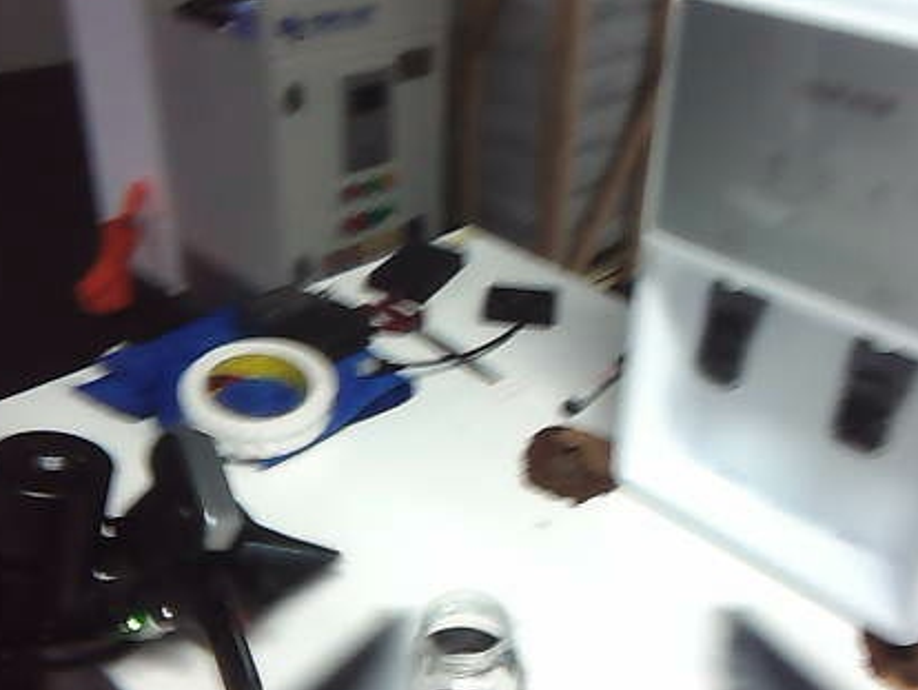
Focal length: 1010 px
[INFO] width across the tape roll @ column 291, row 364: 11.4cm
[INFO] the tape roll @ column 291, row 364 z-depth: 82.6cm
